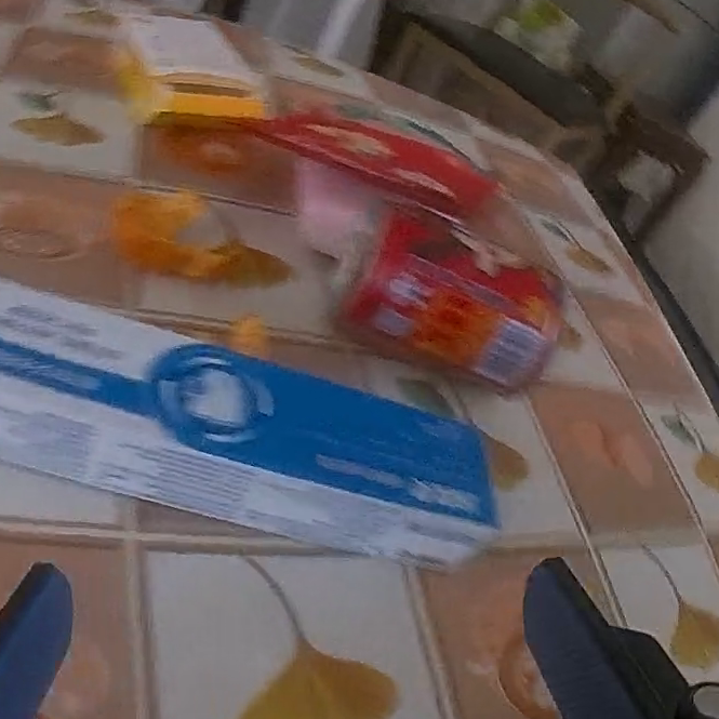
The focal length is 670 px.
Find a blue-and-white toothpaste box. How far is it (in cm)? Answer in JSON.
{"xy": [5, 370], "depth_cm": 17.9}
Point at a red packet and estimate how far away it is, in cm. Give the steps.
Location: (433, 292)
Edges: (423, 360), (479, 237)
Size in pixels = √((479 − 423)² + (360 − 237)²) = 135 px
Real size ≈ 5.7 cm
Depth = focal length × real size / size in pixels = 670 × 5.7 / 135 = 28.3 cm
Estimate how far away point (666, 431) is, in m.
0.366
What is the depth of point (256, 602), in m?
0.201
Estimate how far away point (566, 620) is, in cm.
9.1
